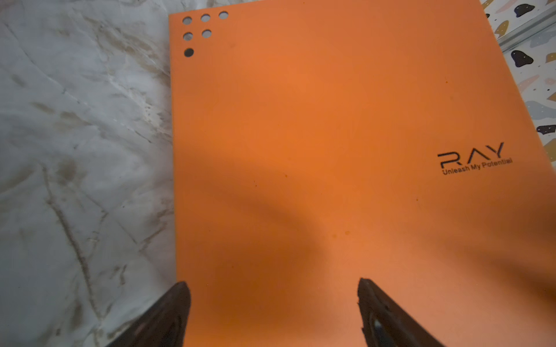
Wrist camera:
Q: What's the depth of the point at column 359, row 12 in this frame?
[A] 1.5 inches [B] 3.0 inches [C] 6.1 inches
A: [C]
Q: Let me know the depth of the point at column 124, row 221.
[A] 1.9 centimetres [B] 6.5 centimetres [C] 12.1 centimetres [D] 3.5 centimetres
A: [C]
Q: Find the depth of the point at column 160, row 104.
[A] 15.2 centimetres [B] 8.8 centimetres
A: [A]
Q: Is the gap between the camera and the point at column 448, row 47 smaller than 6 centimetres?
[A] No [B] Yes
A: [A]
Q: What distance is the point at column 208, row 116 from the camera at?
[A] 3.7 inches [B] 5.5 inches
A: [B]
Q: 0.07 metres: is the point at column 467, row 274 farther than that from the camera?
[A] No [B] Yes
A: [B]
